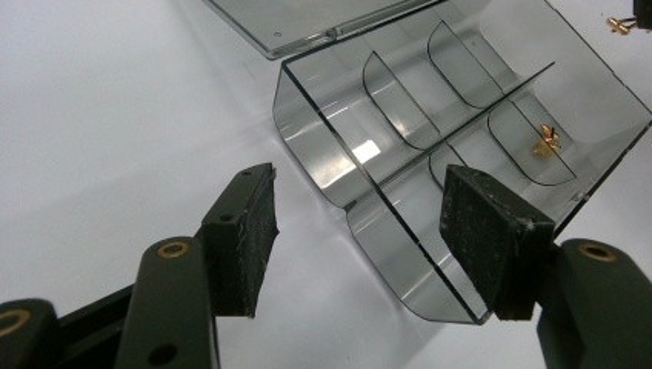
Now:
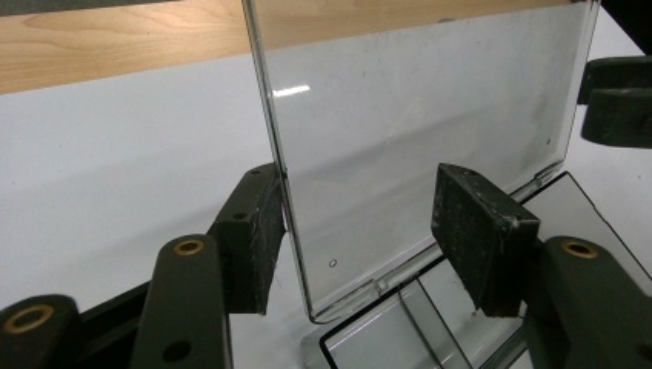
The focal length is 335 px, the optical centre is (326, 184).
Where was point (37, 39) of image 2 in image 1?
out of view
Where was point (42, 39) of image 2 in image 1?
out of view
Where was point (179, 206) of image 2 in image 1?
[148, 15]
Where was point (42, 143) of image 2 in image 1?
out of view
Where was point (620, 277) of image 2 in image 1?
on the gripper
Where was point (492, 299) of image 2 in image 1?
on the gripper
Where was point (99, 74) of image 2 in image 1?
out of view
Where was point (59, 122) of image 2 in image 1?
out of view
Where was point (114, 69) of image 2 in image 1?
out of view
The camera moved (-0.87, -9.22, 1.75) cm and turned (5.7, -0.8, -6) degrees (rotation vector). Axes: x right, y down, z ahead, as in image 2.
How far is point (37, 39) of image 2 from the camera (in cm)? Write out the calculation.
Match in image 1: out of view, so can't triangulate
Estimated depth ~ 20.0 cm
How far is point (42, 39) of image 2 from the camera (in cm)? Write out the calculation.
Match in image 1: out of view, so can't triangulate
Estimated depth ~ 20.1 cm
